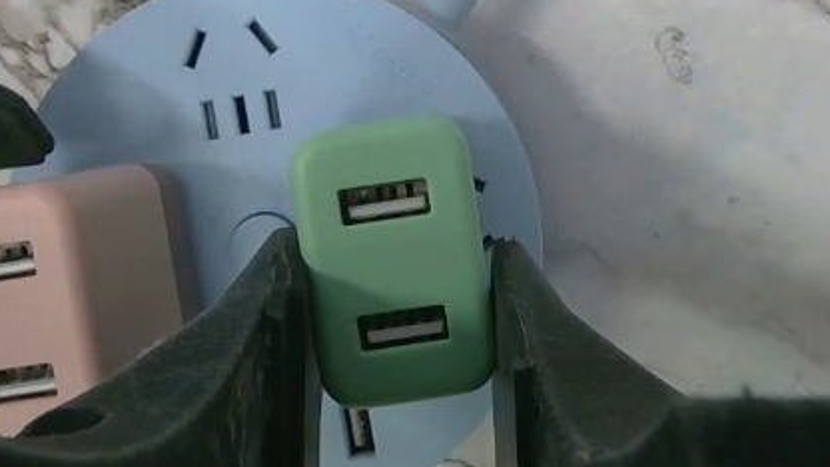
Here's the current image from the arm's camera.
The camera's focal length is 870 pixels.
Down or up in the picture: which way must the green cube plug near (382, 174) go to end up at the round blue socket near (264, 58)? up
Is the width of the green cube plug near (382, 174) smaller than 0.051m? yes
